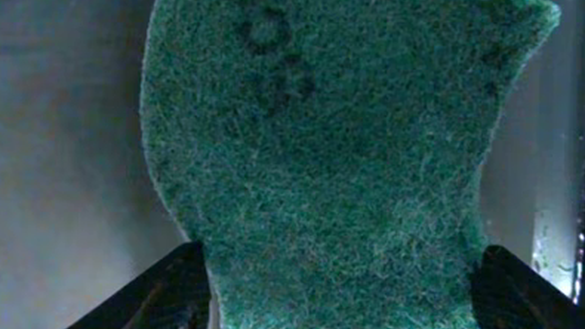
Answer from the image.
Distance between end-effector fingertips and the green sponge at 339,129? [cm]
2.9 centimetres
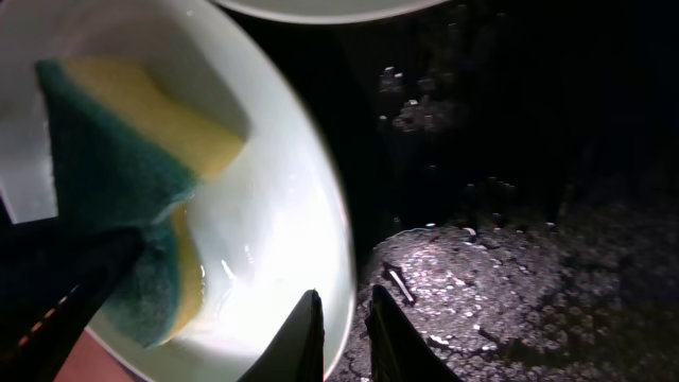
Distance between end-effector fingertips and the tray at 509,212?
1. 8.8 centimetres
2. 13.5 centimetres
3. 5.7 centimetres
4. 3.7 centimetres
3
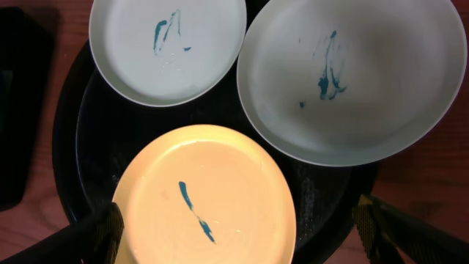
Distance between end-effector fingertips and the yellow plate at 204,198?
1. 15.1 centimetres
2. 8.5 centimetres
1
